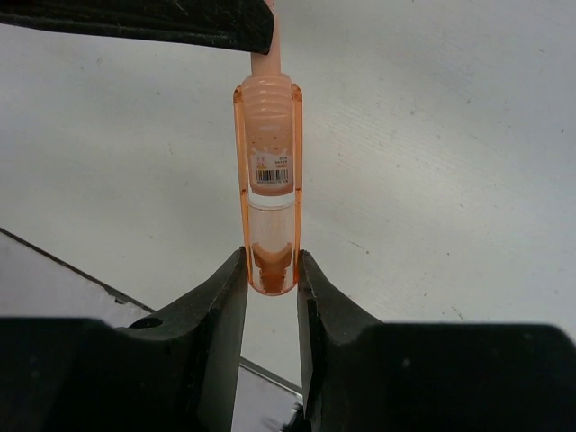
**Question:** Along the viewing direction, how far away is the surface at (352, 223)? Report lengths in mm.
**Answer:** About 329 mm

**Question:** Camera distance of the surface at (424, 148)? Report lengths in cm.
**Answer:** About 31.2 cm

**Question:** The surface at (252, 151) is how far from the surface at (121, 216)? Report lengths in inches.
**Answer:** About 11.0 in

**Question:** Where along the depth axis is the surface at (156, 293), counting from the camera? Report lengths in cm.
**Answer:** About 36.1 cm

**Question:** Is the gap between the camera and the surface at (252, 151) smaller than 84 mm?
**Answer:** No

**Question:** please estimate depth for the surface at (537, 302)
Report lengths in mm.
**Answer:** About 319 mm

